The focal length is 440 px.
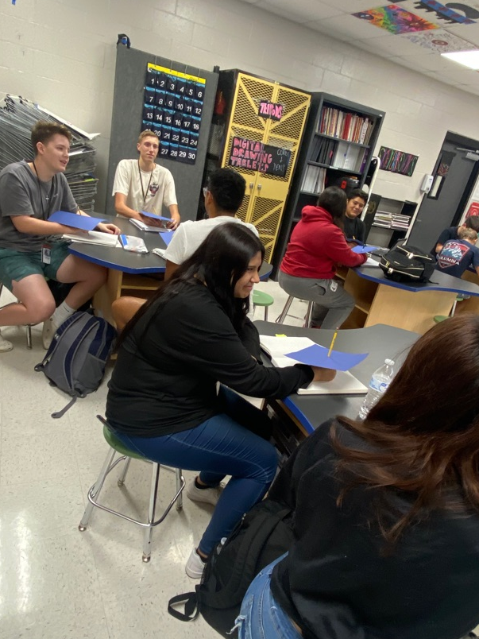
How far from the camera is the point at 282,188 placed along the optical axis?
15.7 feet

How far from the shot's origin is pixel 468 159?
21.1 feet

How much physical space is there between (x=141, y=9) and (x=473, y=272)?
13.0 ft

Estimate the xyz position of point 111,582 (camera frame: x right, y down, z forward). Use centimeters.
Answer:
(-43, 88, 145)

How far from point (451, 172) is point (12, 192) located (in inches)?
235

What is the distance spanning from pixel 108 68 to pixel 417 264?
10.5 feet

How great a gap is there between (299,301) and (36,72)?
3.25 metres

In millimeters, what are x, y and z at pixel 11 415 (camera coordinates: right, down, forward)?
(-1105, 465, 2121)

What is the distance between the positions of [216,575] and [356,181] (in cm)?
478

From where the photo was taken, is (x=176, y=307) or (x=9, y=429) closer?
(x=176, y=307)

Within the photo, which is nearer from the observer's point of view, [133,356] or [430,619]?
[430,619]

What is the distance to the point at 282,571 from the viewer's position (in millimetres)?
839

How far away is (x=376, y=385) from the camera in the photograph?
4.67ft

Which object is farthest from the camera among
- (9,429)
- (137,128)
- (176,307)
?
(137,128)

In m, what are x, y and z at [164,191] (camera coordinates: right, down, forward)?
(-0.62, -1.06, 3.72)

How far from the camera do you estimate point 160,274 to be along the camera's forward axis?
2729 mm

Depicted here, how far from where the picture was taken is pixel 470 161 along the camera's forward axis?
649cm

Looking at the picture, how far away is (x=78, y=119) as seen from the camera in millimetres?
4108

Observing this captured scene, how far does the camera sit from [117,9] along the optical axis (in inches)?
153

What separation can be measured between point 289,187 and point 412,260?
2.11m

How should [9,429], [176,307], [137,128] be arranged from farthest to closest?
[137,128]
[9,429]
[176,307]

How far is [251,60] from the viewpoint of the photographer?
4.56m
